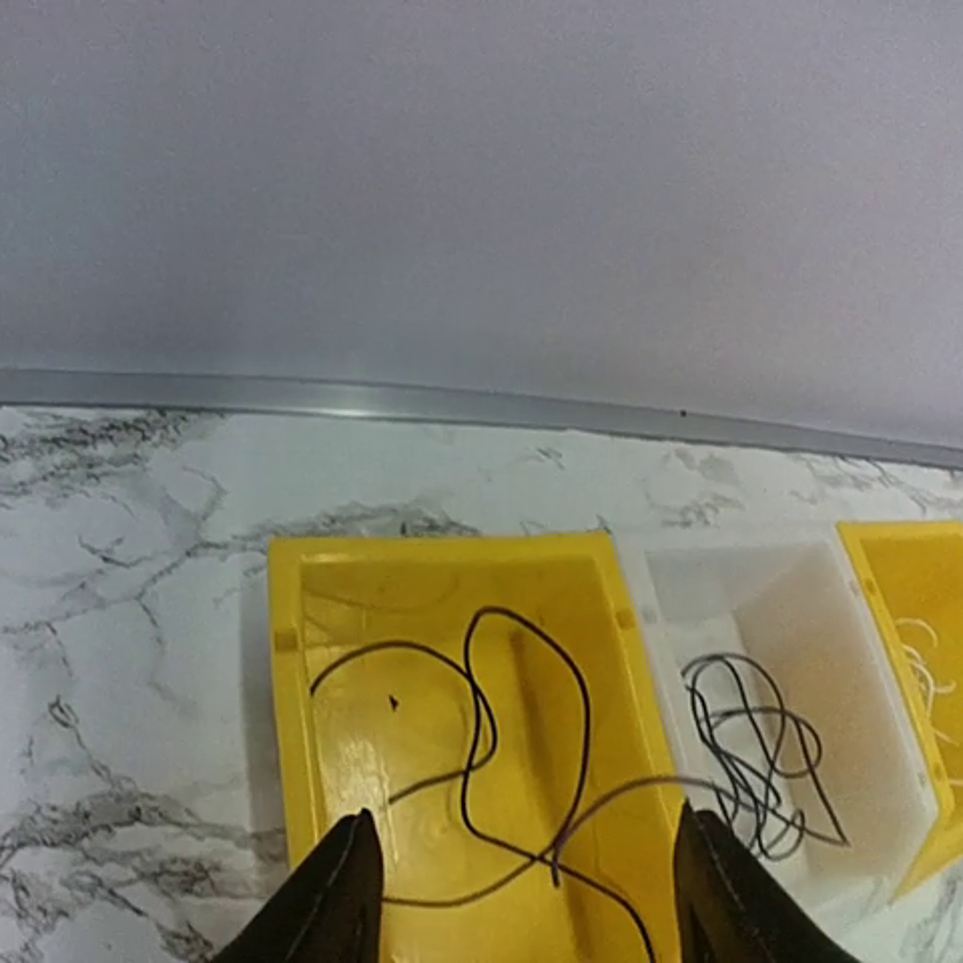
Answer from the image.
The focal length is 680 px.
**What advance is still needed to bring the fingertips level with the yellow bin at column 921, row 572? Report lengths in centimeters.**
23.4

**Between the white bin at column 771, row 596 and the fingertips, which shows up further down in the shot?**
The fingertips.

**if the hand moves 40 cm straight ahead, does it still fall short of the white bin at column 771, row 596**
No.

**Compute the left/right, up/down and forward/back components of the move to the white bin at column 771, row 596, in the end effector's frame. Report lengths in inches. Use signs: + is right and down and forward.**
(+4.8, +3.6, +8.1)

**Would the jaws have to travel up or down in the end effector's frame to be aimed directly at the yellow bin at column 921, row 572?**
down

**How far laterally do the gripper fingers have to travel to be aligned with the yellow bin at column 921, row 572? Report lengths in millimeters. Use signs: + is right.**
+230

